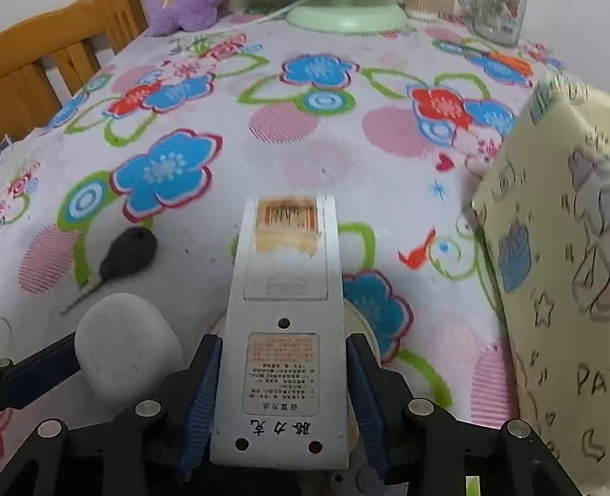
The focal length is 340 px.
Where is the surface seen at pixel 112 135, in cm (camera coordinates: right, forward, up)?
(-17.2, 25.8, 10.4)

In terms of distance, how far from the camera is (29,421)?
11.9 cm

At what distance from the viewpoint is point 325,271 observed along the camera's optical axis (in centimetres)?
12.6

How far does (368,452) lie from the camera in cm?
8.0

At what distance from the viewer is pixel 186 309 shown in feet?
0.517

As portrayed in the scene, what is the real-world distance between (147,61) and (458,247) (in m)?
0.421

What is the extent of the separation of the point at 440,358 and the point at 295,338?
0.073m

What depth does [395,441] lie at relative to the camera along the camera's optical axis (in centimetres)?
7.0

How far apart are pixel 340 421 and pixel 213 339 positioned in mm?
50

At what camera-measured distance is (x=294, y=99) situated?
26.2 cm

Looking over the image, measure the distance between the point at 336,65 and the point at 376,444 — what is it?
0.322 metres

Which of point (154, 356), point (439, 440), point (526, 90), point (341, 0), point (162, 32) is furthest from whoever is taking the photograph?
point (162, 32)

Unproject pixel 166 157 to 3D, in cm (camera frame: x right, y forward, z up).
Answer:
(-10.1, 22.9, 6.8)

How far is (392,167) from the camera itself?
0.209 metres

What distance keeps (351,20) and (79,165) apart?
0.354 m

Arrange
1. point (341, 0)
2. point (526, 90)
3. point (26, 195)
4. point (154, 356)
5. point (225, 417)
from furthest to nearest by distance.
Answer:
point (341, 0) → point (526, 90) → point (26, 195) → point (154, 356) → point (225, 417)

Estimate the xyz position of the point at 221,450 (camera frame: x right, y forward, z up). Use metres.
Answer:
(-0.025, 0.090, -0.063)

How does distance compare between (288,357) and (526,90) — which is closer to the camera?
(288,357)

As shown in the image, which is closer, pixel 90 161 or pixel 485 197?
pixel 485 197

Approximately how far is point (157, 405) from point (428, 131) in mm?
241

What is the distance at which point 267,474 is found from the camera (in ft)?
0.351

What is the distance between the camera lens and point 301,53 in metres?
0.322

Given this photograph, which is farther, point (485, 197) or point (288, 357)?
point (485, 197)
